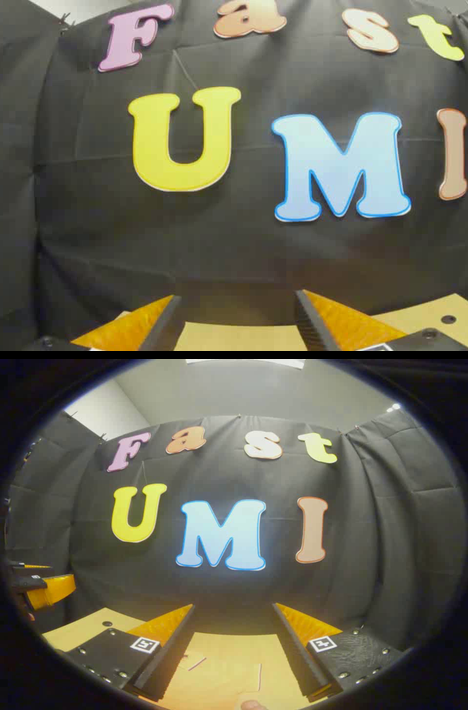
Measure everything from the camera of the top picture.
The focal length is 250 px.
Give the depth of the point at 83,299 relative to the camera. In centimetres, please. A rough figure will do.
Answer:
about 43 cm
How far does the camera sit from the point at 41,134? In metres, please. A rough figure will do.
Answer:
about 0.45 m
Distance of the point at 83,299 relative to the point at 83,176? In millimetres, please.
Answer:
about 329 mm
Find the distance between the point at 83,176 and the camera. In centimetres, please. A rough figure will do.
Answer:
about 44 cm
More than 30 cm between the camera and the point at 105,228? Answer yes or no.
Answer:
yes
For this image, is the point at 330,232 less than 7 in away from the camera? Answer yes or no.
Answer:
no
